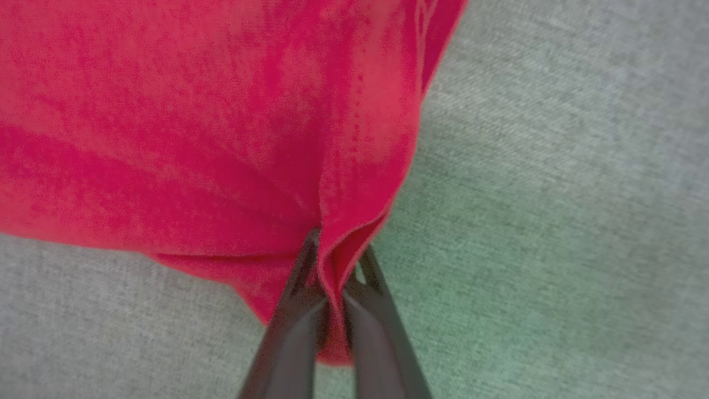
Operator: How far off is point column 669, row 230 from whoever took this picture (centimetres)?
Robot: 10.4
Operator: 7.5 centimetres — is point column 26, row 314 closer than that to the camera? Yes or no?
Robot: no
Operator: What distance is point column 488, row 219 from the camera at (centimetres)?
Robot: 10.3
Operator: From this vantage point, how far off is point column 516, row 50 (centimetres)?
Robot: 9.4
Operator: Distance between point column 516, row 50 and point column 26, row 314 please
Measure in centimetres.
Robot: 16.4
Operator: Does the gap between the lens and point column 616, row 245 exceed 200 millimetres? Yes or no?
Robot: no
